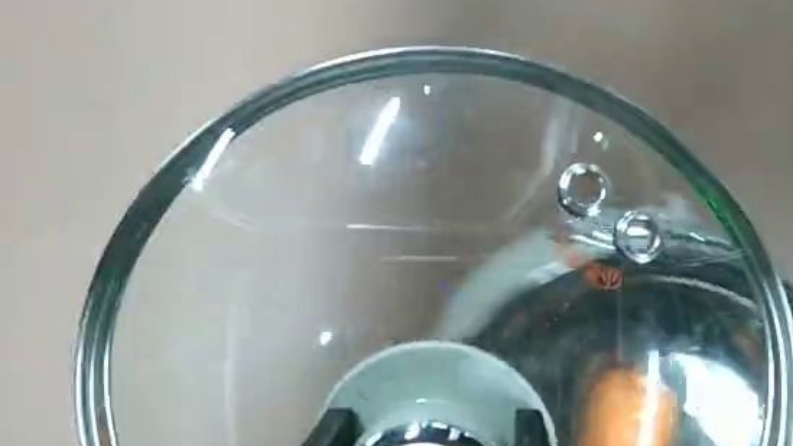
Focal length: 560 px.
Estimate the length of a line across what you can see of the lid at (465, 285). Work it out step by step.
Actual size ≈ 21.5 cm
Edge pixels: (99, 265), (785, 304)
Size in pixels = √((785 - 99)² + (304 - 265)²) = 687 px
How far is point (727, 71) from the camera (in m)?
0.375
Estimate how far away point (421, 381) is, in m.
0.140
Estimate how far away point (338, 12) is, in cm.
37.4
